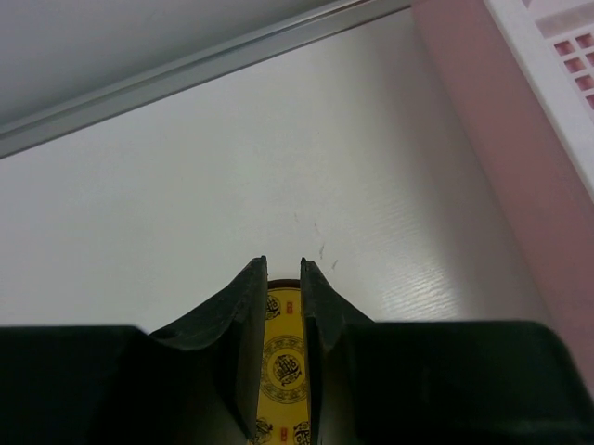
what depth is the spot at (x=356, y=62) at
roughly 14.7 inches
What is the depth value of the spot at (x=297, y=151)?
roughly 14.1 inches
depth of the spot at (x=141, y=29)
roughly 15.3 inches
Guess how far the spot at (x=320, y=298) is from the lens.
roughly 3.9 inches
